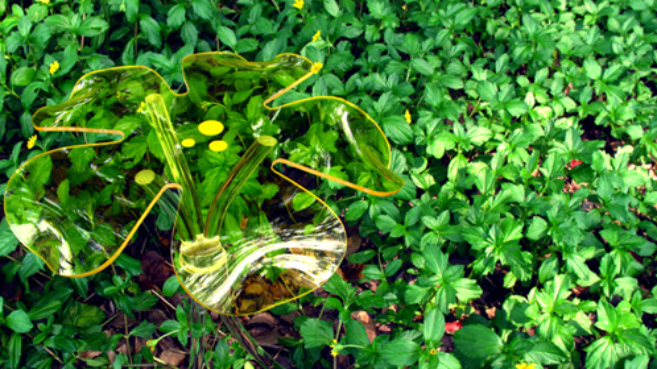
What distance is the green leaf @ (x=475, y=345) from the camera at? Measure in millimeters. 746
